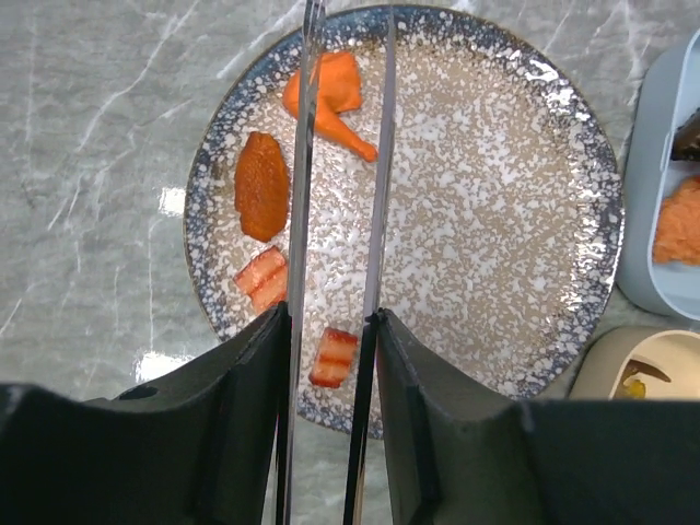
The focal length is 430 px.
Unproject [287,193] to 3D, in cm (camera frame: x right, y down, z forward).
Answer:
(-3.9, -4.5, 26.9)

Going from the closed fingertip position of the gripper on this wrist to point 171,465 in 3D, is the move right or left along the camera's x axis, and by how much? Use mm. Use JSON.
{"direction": "left", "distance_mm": 17}

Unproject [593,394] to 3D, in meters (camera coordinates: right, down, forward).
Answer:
(0.151, 0.080, 0.261)

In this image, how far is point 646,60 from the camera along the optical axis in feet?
0.97

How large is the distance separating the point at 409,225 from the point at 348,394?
115mm

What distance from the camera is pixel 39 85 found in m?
0.28

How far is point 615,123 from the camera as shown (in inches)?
11.54

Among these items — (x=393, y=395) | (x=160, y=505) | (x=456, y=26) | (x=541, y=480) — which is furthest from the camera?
(x=456, y=26)

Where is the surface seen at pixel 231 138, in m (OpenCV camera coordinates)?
(-0.073, -0.079, 0.267)

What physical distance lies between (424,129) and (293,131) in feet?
0.28

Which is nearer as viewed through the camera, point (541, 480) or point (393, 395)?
point (541, 480)

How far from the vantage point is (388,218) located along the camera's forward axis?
0.910 feet

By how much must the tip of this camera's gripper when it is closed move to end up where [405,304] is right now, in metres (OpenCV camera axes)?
(0.043, 0.008, 0.128)

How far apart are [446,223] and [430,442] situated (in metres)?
0.24

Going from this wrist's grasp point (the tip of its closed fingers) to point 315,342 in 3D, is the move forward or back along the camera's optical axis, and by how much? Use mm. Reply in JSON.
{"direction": "forward", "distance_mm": 126}

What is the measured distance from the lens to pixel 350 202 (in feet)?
0.91

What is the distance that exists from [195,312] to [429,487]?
247 millimetres

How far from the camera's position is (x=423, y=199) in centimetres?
27.9

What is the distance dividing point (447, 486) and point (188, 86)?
295mm

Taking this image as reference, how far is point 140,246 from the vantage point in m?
0.28

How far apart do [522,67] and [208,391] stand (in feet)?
0.94

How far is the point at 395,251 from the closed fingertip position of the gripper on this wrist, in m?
0.14

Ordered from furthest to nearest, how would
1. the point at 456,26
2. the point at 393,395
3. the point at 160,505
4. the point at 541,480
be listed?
the point at 456,26 > the point at 393,395 > the point at 160,505 > the point at 541,480

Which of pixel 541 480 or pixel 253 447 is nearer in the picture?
pixel 541 480

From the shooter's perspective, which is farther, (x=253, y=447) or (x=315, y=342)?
(x=315, y=342)

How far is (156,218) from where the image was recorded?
0.28 meters

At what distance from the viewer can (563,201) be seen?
0.28 metres
